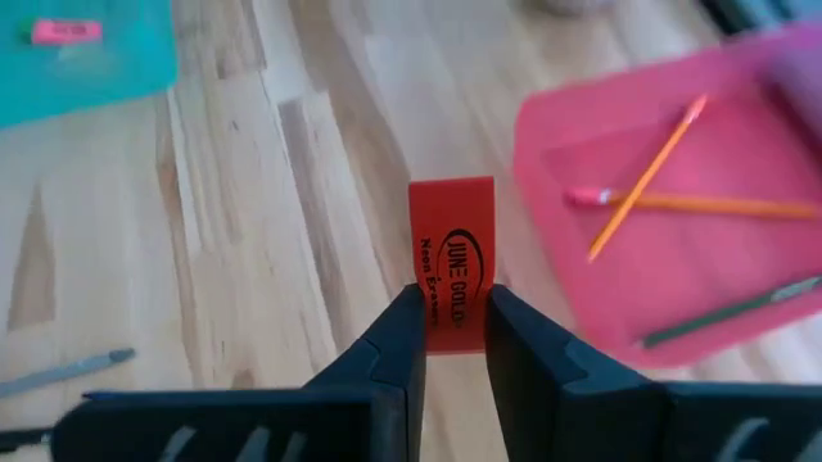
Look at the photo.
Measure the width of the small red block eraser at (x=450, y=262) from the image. I'd put it at 1.9cm.
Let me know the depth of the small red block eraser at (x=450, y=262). About 9.9cm from the camera.
